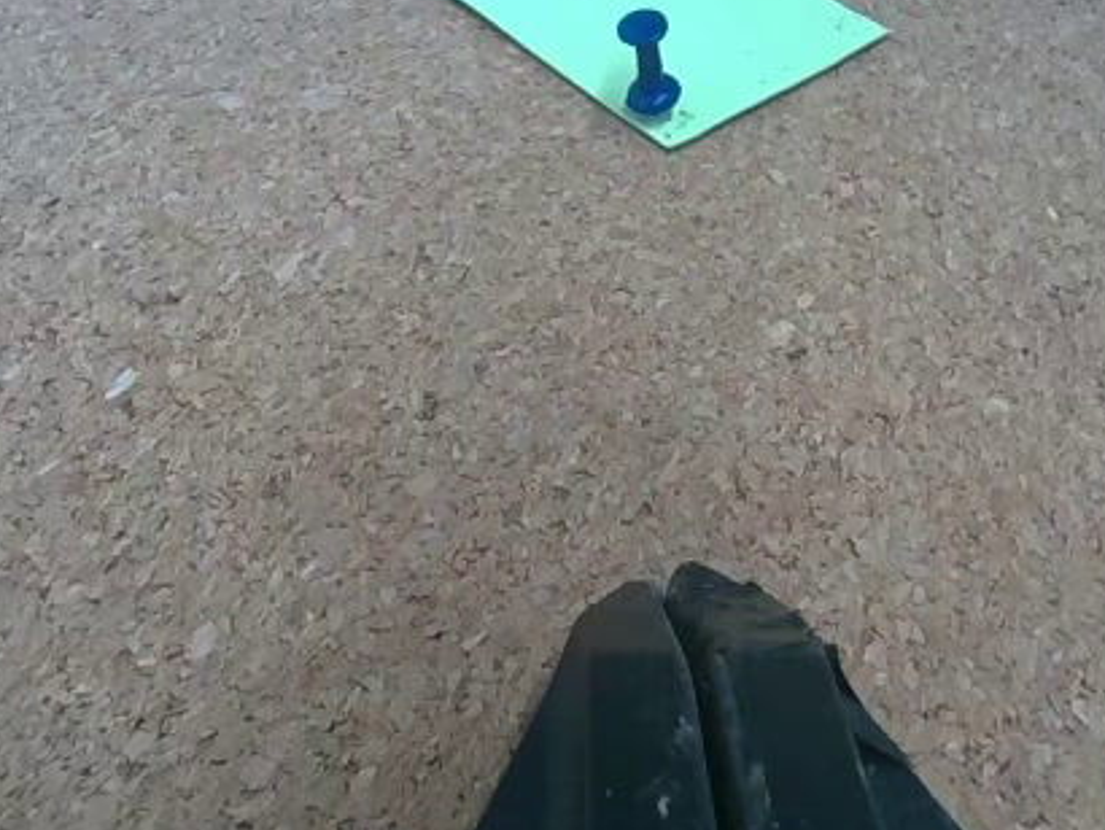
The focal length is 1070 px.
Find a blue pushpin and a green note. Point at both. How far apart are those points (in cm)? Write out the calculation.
Blue pushpin: pixel (653, 92), depth ≈ 15.0 cm
Green note: pixel (750, 30), depth ≈ 16.8 cm
Offset across the image ≈ 2.4 cm
Depth offset = 16.8 − 15.0 = 1.8 cm
Straight-line distance = √(offset across the image² + depth offset²) = √(2.4² + 1.8²) = 3.0 cm
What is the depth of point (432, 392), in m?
0.123
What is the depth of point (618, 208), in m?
0.142
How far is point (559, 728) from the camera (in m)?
0.077
